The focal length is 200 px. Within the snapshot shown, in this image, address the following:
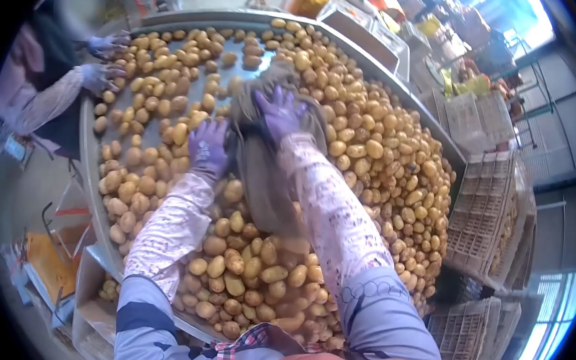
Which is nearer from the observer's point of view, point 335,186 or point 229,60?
point 335,186

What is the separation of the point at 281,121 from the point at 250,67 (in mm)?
287

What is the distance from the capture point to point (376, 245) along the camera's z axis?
234mm

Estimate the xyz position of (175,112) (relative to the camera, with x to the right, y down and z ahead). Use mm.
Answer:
(-309, -183, 474)

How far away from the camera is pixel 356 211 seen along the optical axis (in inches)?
10.53

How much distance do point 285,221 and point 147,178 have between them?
1.058 feet

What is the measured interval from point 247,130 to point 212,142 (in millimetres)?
78

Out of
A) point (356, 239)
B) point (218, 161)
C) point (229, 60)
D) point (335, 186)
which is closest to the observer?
point (356, 239)

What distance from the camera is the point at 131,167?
1.365ft

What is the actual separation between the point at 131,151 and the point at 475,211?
3.688 feet

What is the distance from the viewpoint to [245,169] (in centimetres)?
41.2

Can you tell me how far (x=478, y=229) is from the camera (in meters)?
0.474

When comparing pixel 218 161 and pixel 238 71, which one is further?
pixel 238 71

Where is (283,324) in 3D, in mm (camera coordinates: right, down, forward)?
(-12, 310, 356)

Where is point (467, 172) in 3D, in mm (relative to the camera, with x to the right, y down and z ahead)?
(790, -34, 636)

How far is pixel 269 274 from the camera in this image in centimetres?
36.4

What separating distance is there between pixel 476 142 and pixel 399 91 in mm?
875

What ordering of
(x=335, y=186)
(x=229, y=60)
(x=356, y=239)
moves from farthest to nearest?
(x=229, y=60) > (x=335, y=186) > (x=356, y=239)

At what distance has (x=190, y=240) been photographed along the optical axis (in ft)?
1.084

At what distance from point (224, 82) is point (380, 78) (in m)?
0.566

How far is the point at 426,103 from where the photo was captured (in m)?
1.191

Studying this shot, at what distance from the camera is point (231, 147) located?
16.48 inches
